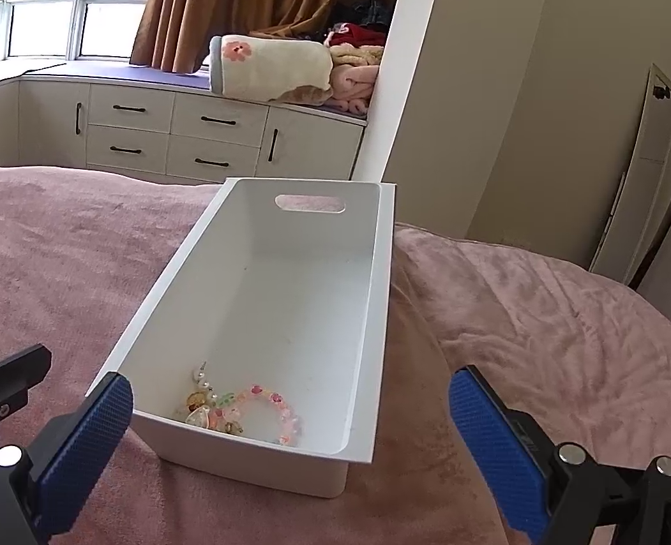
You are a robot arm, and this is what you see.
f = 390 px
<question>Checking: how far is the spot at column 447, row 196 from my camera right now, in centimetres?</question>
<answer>Around 125.3 centimetres.</answer>
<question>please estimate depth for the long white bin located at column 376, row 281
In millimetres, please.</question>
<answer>Somewhere near 283 millimetres.</answer>
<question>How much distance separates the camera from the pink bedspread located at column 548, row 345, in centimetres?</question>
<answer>Somewhere near 53.5 centimetres.</answer>
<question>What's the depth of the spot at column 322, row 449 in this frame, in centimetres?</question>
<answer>28.6 centimetres, roughly.</answer>
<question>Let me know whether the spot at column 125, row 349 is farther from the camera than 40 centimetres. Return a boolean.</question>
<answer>False</answer>
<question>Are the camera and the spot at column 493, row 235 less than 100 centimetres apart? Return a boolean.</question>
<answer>False</answer>
